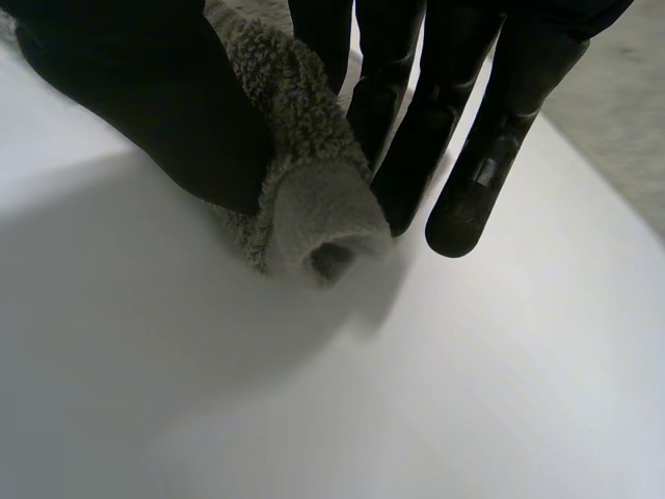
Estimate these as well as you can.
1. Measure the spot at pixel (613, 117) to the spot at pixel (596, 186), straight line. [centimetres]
8.8 cm
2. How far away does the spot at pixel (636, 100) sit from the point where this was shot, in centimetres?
49.6 cm
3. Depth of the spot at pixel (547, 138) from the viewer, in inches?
20.5 in
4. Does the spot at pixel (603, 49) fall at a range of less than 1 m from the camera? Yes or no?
yes
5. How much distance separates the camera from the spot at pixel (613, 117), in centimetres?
51.5 cm
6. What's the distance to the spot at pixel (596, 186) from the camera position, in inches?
20.7 in
